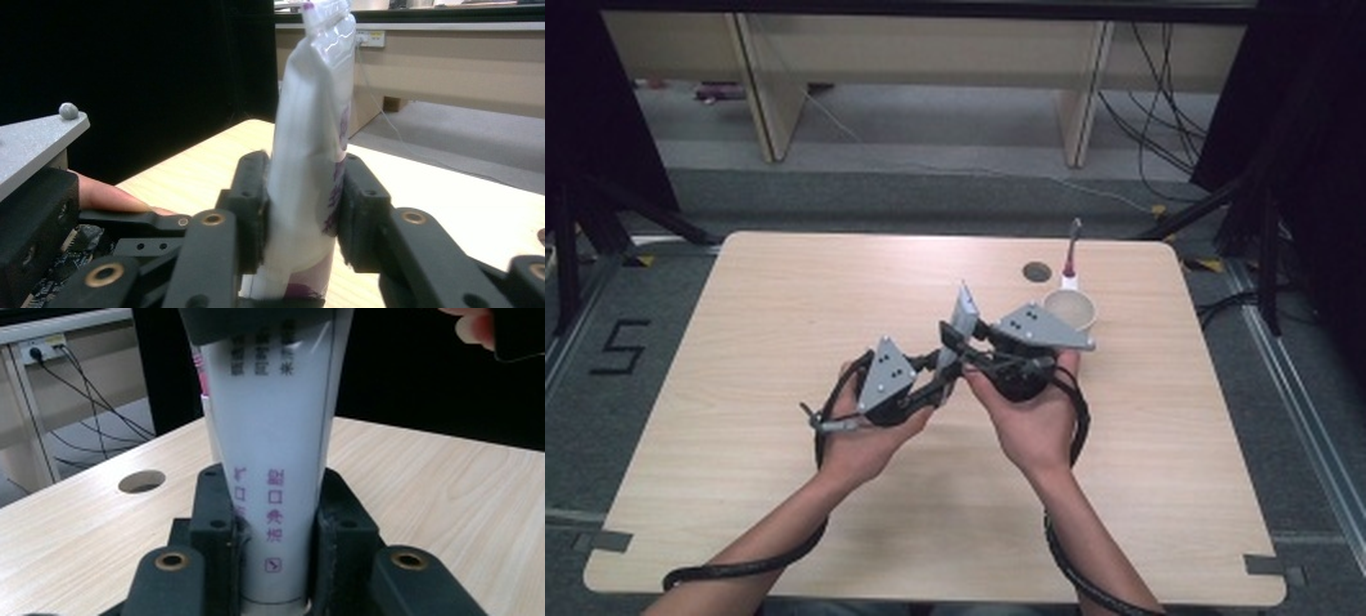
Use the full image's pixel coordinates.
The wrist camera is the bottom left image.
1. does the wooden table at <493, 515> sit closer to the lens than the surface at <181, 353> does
yes
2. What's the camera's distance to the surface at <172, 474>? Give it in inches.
16.8 in
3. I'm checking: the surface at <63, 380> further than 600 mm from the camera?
yes
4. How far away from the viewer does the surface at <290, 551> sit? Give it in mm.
83 mm
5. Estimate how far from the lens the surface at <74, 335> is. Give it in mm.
1476 mm
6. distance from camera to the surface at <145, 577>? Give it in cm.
6.3 cm
